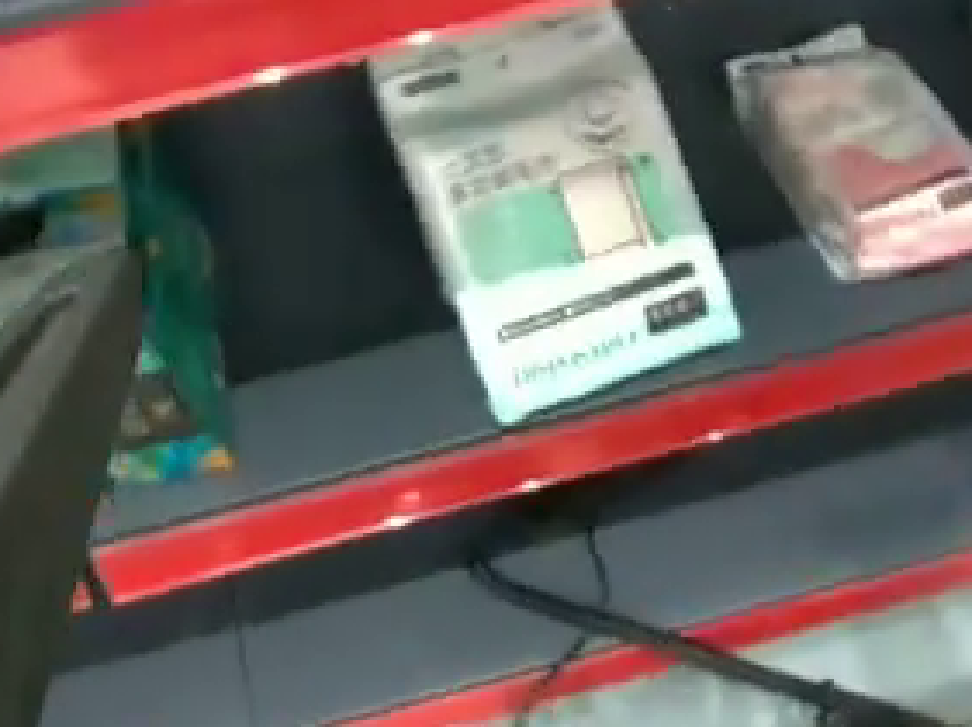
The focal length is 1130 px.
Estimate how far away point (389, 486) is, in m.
0.726
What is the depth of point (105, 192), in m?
0.621
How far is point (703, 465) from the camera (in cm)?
111.7
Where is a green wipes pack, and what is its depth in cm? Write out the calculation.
Position in the image: (565, 233)
Opposite edges: (430, 245), (680, 155)
Size in the image = √((680 − 430)² + (245 − 155)²) = 266 px
Real size ≈ 17.7 cm
Depth = focal length × real size ÷ size in the image = 1130 × 17.7 ÷ 266 = 75.2 cm
